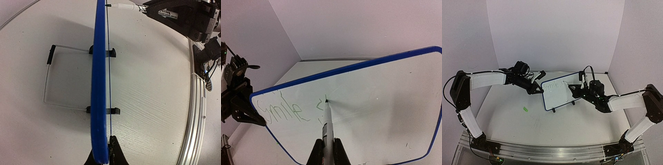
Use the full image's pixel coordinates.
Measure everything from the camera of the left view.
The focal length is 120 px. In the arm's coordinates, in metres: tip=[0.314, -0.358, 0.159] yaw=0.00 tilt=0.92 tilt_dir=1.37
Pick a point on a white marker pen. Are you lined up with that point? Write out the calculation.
White marker pen: pixel (124, 5)
Spot straight below the gripper: (89, 135)
Error right in the image ≈ 0.012 m
Error up in the image ≈ 0.145 m
Image right, in the arm's axes = (cos(yaw), sin(yaw)) = (cos(0.00), sin(0.00)) = (1.000, 0.000)
Image up, in the arm's axes = (-sin(yaw), cos(yaw)) = (0.000, 1.000)
Move = error right × image right + error up × image up = 0.012 × (1.000, 0.000) + 0.145 × (0.000, 1.000) = (0.012, 0.145) m
New position = tip + move = (0.314, -0.358) + (0.012, 0.145) = (0.326, -0.213) m
Distance to move = √(0.012² + 0.145²) = 0.145 m
Lined up (within 0.02 m)? 0.145 ≥ 0.02, so no
